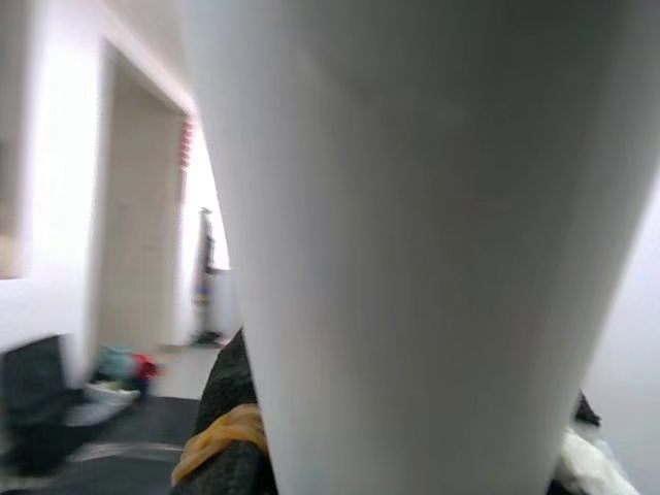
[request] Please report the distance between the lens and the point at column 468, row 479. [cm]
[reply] Roughly 6.3 cm
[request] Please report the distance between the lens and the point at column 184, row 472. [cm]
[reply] Roughly 6.2 cm
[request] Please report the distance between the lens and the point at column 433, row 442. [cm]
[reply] Roughly 6.0 cm
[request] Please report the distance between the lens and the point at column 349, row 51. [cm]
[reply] Roughly 4.3 cm
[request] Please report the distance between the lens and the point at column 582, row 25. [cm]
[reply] Roughly 4.0 cm
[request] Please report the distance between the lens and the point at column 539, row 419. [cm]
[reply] Roughly 6.0 cm
